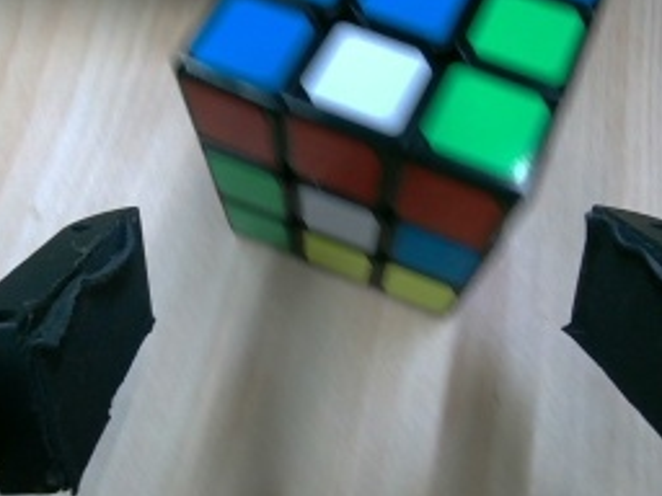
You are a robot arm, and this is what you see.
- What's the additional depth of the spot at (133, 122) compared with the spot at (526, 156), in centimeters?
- 6.9 centimetres
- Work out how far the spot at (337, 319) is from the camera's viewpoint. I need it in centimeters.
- 12.7 centimetres
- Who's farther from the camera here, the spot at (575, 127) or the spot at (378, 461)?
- the spot at (575, 127)
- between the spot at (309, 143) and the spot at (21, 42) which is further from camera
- the spot at (21, 42)
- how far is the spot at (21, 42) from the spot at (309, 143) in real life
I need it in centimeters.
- 11.7 centimetres
